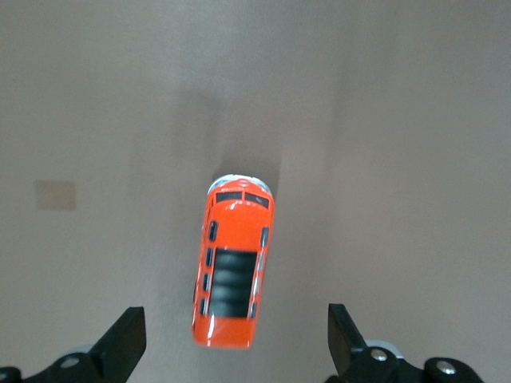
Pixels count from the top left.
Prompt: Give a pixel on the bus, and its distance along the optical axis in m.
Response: (x=232, y=268), 0.210 metres

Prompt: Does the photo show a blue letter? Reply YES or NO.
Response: NO.

